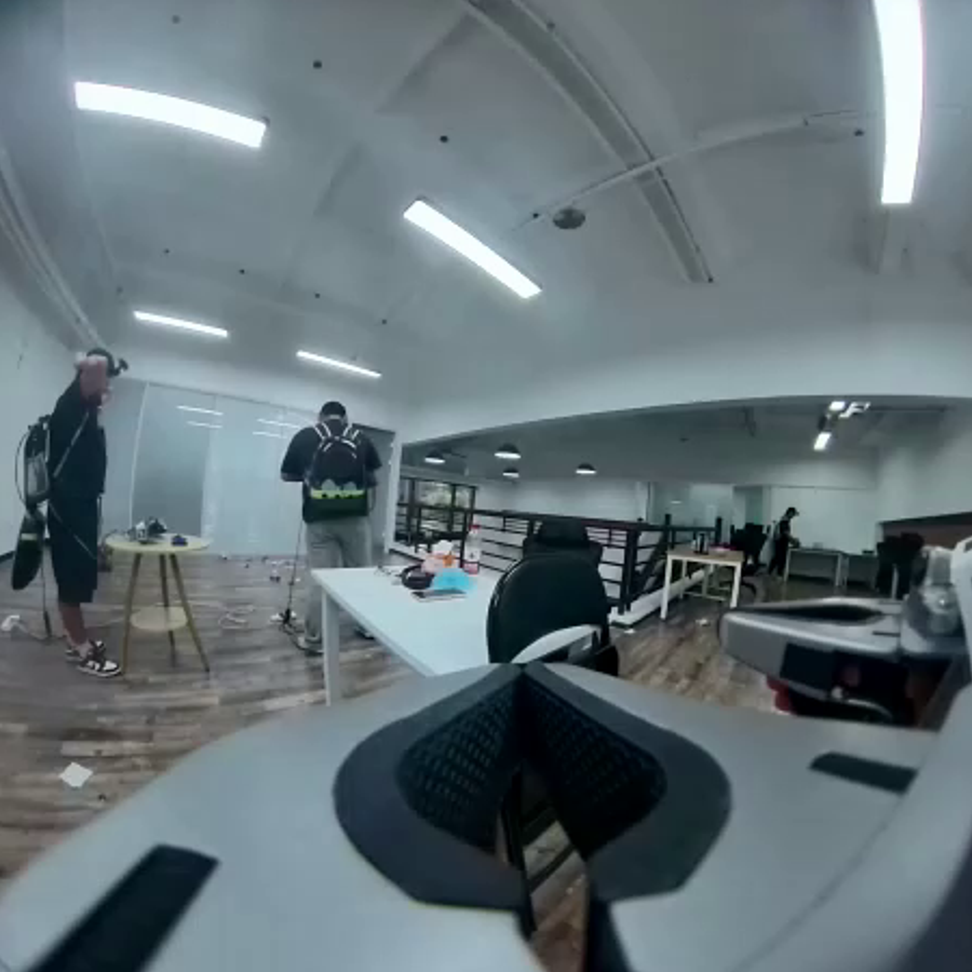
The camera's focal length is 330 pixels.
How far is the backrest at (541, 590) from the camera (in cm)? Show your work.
Real size: about 19.2 cm
Opposite edges: (535, 553), (549, 632)
Apparent size = sqrt((549 - 535)^2 + (632 - 553)^2) = 80 px
Depth = focal length * real size / apparent size = 330 * 19.2 / 80 = 79.2 cm
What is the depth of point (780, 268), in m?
2.178
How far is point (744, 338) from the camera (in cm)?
249.2
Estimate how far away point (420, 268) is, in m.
3.415
